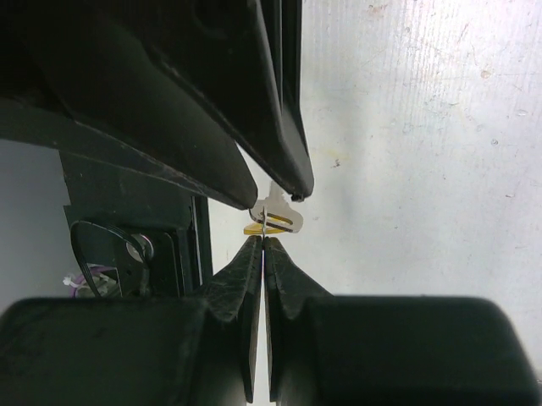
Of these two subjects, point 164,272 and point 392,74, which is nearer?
point 392,74

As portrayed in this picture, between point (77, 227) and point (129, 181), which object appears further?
point (77, 227)

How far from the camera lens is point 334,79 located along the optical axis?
0.743ft

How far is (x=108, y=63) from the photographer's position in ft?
0.235

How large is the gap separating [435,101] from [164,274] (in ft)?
0.869

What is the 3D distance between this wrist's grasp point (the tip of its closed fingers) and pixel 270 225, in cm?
0.9

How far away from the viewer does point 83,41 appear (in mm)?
67

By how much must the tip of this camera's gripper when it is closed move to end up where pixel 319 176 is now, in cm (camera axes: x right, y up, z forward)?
(4.1, 3.8, 10.2)

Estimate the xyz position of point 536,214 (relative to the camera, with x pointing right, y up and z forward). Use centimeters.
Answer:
(17.7, -0.8, 21.9)

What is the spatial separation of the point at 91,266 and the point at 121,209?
0.087m

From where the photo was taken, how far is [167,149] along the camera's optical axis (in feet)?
0.276

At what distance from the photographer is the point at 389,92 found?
0.720 ft

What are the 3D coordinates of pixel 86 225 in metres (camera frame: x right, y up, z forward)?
(-0.181, -0.023, 0.328)

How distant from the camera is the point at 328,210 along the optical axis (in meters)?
0.259

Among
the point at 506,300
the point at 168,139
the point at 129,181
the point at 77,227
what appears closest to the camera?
the point at 168,139

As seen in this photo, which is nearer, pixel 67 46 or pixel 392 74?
pixel 67 46

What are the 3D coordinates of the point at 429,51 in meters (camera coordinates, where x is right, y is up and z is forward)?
(0.100, 0.094, 0.206)

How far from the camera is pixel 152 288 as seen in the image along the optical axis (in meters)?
0.324

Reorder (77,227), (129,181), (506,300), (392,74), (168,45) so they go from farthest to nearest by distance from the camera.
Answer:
(77,227) > (129,181) > (506,300) > (392,74) > (168,45)

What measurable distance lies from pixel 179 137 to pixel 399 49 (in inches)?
7.05

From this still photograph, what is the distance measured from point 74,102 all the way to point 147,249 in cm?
26.7

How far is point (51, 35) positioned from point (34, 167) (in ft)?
1.098

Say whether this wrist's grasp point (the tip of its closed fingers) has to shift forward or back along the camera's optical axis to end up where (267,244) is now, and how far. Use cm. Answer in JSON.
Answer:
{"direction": "back", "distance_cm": 2.0}

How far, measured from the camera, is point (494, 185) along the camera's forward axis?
0.220 meters

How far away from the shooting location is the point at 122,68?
0.247 ft

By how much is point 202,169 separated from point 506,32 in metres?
0.204

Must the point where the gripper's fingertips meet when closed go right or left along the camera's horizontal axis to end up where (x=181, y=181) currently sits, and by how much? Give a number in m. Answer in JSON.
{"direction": "left", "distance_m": 0.022}
